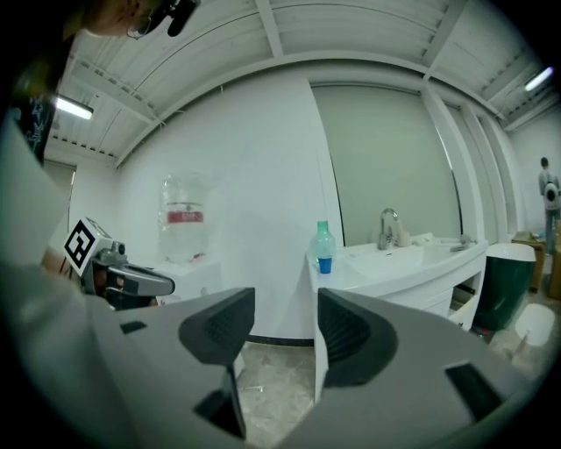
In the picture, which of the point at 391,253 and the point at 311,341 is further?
the point at 311,341

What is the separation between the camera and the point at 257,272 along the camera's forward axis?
94.0 centimetres

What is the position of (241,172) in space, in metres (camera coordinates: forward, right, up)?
(1.003, -0.331, 0.405)

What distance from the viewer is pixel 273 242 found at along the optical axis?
0.925 meters

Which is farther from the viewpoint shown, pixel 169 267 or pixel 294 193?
pixel 294 193

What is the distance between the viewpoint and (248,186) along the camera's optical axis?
3.222 feet

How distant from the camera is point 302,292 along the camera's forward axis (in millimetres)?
868

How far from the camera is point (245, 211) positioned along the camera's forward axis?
3.205ft

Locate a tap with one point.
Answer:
[387,226]

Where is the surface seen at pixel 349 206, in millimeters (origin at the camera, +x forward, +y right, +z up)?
(956, 516, 124)

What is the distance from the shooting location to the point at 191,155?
115.0 cm

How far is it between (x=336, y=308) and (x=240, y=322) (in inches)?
2.70

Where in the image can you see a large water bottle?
[182, 230]

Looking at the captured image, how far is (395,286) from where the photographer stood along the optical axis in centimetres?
31.3

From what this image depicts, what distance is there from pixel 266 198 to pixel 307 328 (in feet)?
3.402

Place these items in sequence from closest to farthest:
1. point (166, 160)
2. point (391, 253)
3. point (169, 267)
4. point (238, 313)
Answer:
point (238, 313), point (169, 267), point (391, 253), point (166, 160)

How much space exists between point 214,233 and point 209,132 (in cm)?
104.5

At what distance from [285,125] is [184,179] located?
34.02 inches

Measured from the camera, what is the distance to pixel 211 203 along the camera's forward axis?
1.048 metres
